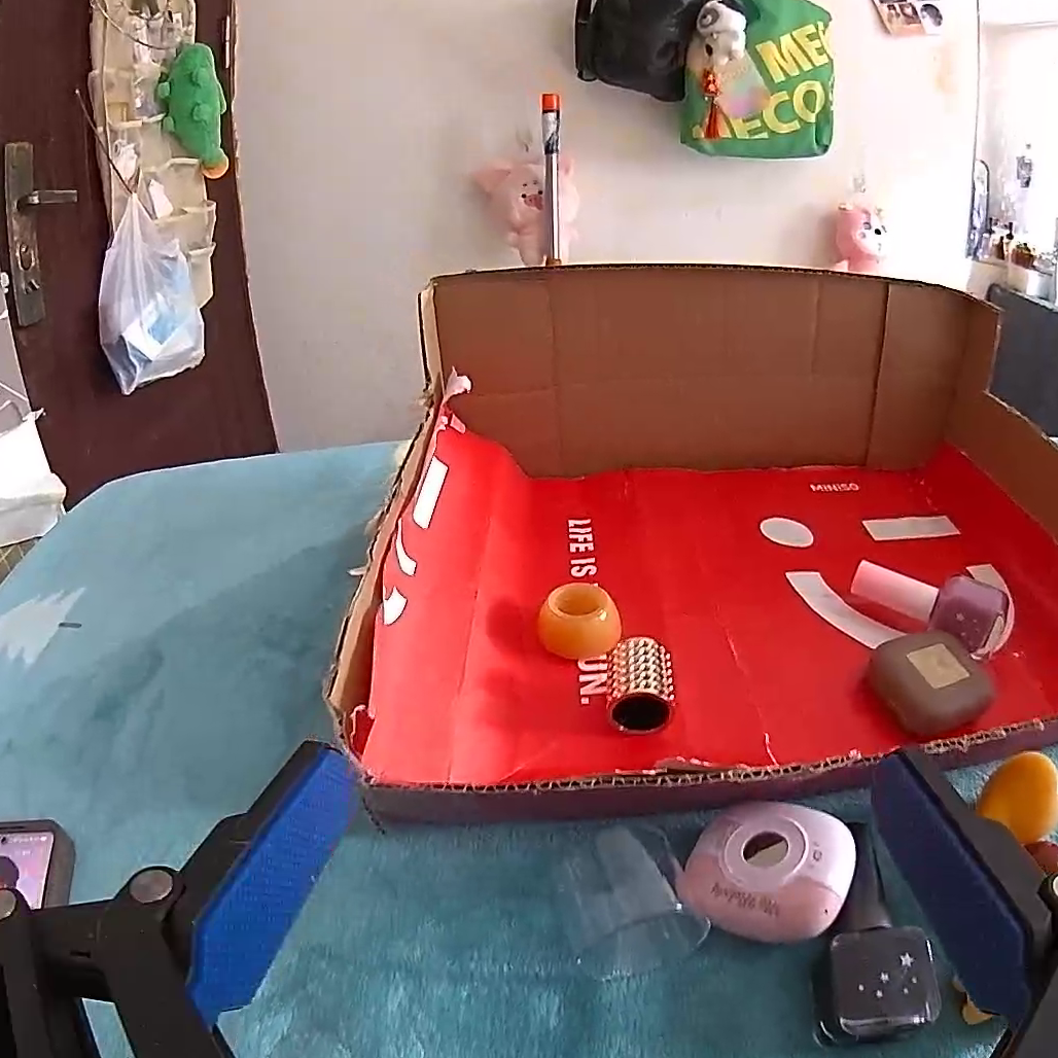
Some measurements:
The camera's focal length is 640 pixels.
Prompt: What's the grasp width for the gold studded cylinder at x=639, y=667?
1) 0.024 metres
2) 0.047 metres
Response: 1

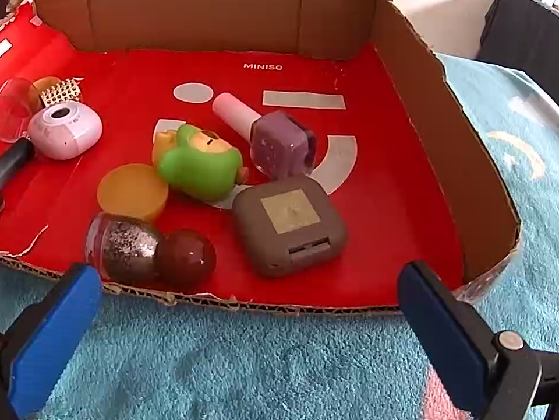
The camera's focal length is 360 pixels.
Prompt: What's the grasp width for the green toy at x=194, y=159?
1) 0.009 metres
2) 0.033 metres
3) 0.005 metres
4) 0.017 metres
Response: 2

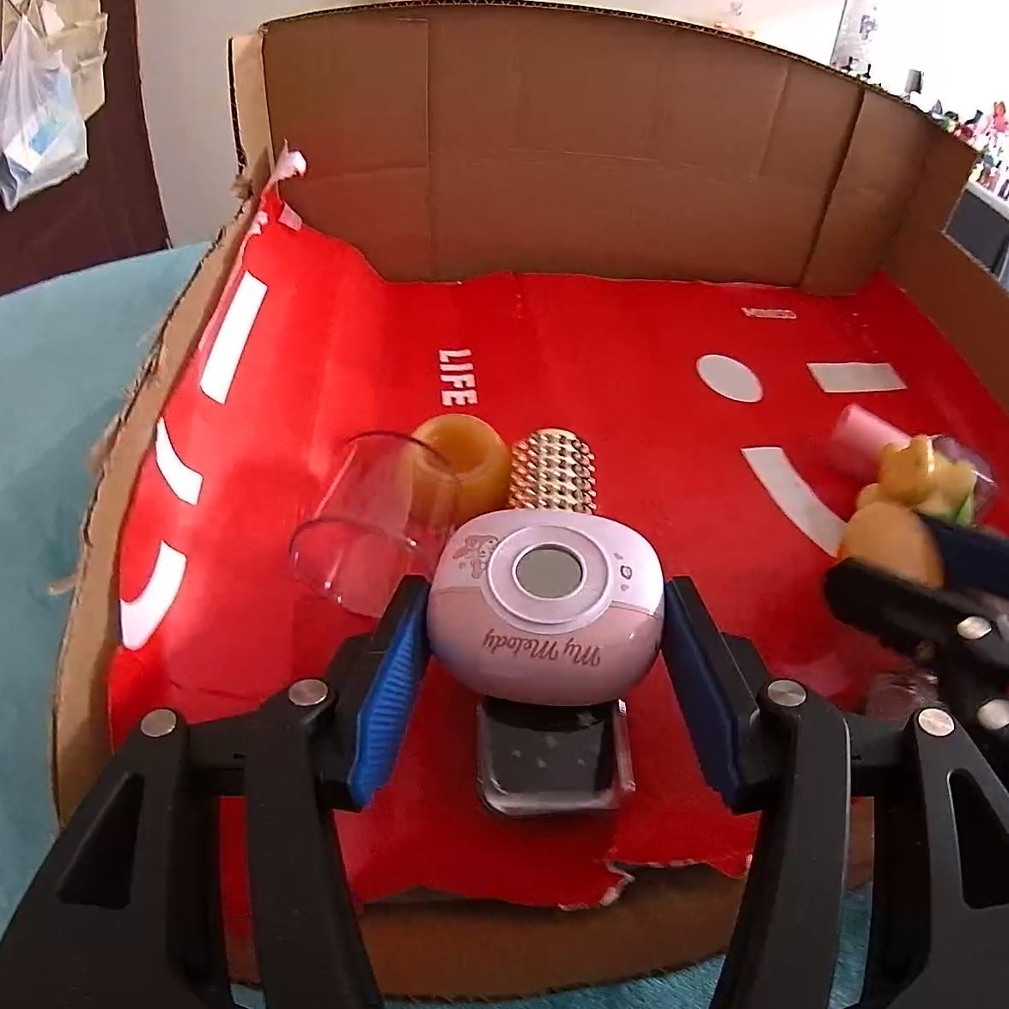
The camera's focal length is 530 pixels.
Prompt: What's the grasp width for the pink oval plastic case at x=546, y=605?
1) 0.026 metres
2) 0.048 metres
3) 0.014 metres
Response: 2

